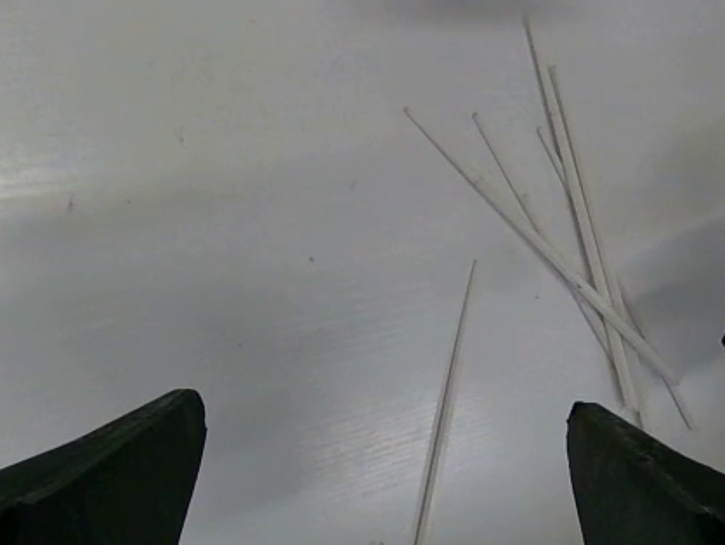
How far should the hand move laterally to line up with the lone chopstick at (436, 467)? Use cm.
1.9 cm right
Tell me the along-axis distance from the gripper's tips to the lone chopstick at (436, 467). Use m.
about 0.091 m
